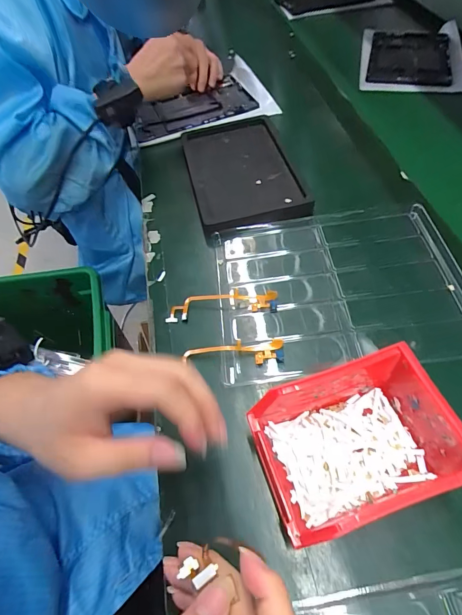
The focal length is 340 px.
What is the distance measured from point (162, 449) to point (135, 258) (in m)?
0.680

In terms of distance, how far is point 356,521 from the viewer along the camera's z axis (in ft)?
0.664

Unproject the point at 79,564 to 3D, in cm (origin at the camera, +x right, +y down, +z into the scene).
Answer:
(-15.7, 26.7, 33.5)

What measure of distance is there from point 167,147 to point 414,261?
48.3 centimetres

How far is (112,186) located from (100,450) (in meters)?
0.696

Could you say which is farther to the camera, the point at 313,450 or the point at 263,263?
the point at 263,263

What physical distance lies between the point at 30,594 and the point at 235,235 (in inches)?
16.56

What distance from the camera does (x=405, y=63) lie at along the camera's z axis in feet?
2.456

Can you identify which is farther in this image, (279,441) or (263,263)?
(263,263)

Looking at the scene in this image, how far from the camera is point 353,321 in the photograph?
370 millimetres

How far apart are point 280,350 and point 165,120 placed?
58.6 cm

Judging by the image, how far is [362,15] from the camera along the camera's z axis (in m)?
1.068

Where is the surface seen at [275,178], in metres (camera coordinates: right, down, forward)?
(0.068, -0.191, 0.521)

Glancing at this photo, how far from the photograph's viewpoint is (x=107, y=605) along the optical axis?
1.063 ft

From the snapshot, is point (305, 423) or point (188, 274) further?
point (188, 274)

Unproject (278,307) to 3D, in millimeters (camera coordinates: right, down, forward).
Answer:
(55, 1, 387)

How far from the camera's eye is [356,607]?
22.8 centimetres

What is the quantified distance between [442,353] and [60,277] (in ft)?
2.137

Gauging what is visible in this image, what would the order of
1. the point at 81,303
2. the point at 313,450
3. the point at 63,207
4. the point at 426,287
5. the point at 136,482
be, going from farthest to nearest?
the point at 81,303, the point at 63,207, the point at 136,482, the point at 426,287, the point at 313,450

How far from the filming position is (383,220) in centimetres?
45.4

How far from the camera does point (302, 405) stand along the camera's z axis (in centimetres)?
29.9

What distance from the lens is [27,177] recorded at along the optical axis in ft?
1.718

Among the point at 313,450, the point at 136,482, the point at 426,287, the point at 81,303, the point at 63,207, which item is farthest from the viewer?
the point at 81,303
